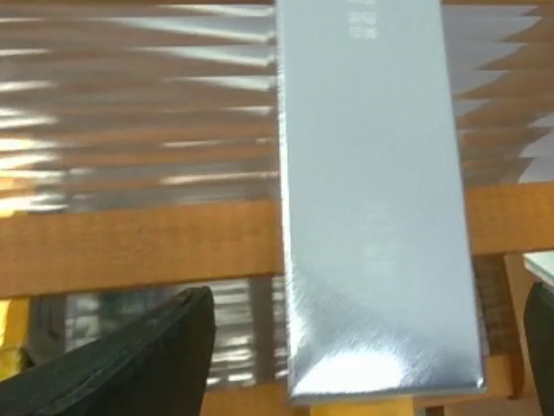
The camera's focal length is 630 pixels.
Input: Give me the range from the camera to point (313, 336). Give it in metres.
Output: 0.117 m.
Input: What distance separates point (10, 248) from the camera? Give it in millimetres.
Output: 163 mm.
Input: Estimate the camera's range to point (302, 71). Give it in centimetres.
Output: 13.2 cm.
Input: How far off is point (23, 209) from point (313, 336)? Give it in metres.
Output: 0.093 m.
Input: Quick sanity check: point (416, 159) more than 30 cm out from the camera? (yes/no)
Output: No.
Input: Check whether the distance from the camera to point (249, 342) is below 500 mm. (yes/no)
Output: Yes.
